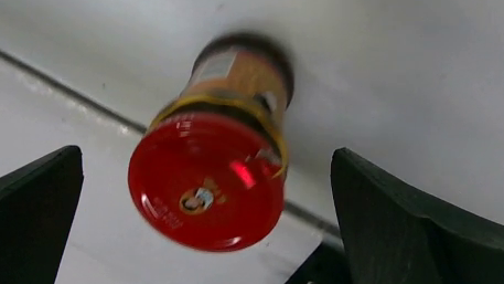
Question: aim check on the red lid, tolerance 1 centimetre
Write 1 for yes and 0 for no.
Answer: 0

